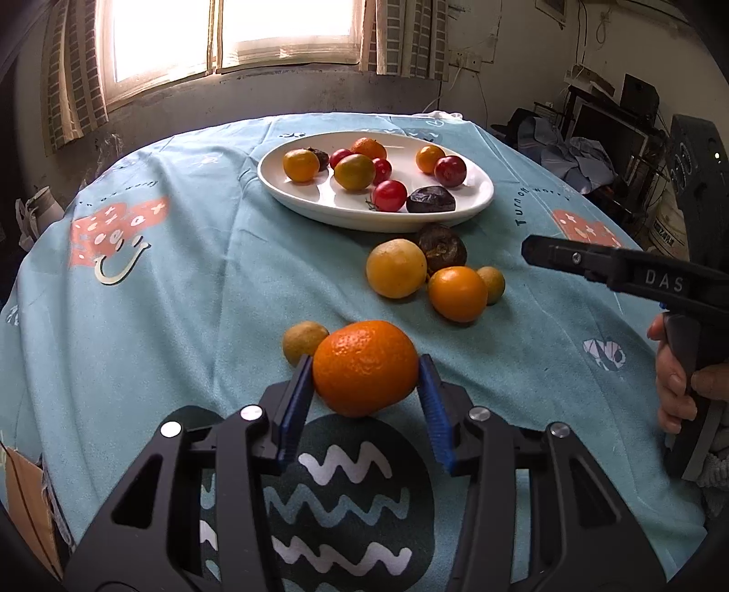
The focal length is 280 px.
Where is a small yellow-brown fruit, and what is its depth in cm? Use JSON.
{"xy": [302, 341], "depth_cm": 13.7}
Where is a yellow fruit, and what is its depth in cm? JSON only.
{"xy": [396, 269], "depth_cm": 16.8}
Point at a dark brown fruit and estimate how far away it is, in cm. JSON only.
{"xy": [441, 248], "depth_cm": 19.5}
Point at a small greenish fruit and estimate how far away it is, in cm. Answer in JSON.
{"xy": [492, 284], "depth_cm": 17.9}
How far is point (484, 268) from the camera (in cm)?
18.7
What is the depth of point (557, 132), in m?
0.910
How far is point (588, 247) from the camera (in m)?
0.112
